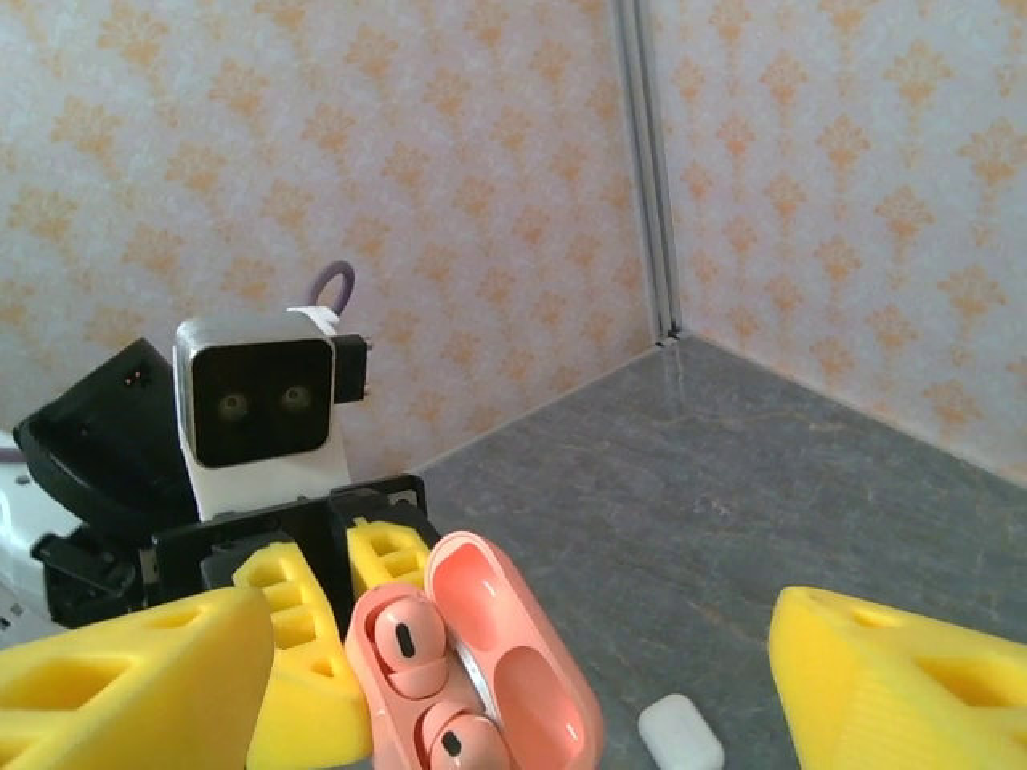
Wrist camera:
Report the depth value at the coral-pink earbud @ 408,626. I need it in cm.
14
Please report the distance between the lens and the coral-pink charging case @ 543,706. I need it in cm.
13
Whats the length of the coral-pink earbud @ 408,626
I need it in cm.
2
